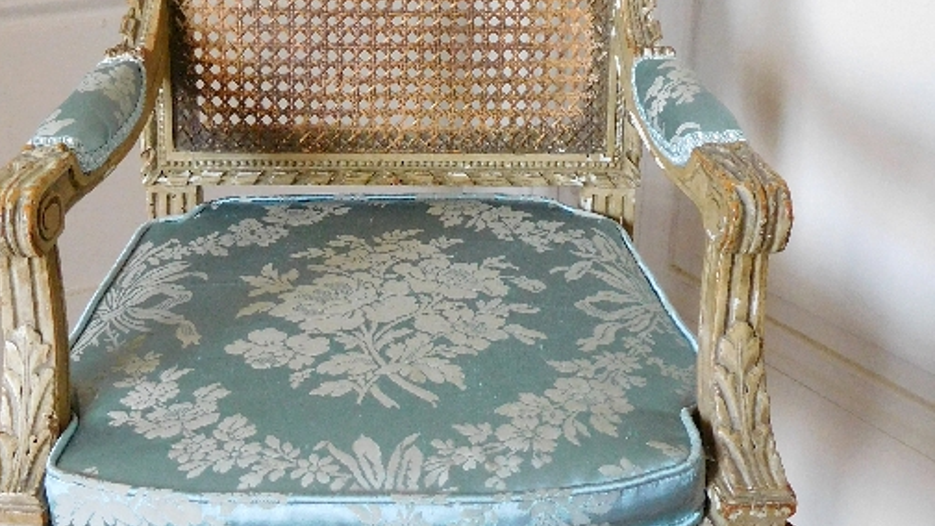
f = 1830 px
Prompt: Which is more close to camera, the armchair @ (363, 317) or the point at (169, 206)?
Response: the armchair @ (363, 317)

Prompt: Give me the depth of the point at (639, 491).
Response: approx. 4.3 ft

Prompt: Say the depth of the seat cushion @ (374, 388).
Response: approx. 4.5 ft

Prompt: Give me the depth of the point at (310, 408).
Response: approx. 4.4 ft

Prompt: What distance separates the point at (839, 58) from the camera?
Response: approx. 6.1 ft

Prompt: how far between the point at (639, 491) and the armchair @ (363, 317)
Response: approx. 0.9 ft

